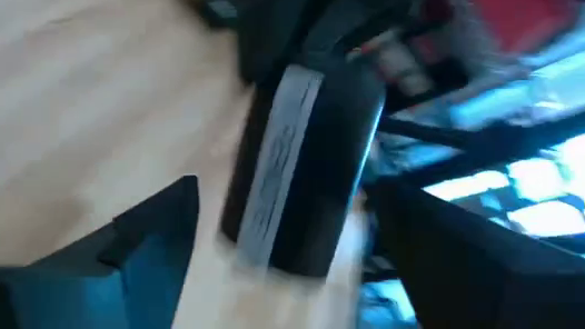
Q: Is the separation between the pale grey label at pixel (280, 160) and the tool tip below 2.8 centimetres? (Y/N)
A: Y
